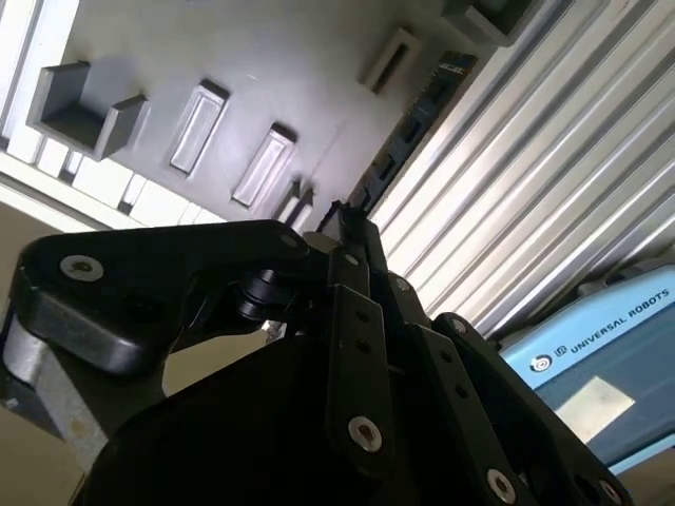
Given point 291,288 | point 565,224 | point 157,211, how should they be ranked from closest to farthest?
point 291,288
point 157,211
point 565,224

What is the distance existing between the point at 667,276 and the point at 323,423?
0.34m

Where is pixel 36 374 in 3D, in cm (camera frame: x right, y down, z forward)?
(-5.1, 2.1, 7.0)

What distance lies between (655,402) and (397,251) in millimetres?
278

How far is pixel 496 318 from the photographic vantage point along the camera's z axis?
1.148ft

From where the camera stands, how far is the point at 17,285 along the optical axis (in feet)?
0.22

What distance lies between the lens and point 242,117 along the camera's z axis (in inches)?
10.01

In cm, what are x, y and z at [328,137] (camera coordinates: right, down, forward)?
(-0.5, -7.2, 26.3)

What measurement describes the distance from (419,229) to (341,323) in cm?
23.0

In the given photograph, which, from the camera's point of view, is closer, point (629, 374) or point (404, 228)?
point (404, 228)

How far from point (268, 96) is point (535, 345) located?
0.26 m

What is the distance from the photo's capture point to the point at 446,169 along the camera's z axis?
28.4 cm

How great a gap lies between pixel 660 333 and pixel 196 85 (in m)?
0.38

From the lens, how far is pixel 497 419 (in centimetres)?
9.5

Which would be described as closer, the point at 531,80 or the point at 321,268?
the point at 321,268

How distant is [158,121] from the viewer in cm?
25.3

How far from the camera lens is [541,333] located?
1.034ft

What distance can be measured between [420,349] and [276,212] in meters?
0.21

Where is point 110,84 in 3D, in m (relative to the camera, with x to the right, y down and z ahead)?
(-0.133, -0.098, 0.242)

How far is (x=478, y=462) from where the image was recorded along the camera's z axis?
6.5cm

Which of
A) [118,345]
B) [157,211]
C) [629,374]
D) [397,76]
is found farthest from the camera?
[629,374]

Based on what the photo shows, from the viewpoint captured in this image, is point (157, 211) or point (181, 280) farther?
point (157, 211)

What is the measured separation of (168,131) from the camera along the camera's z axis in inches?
10.04
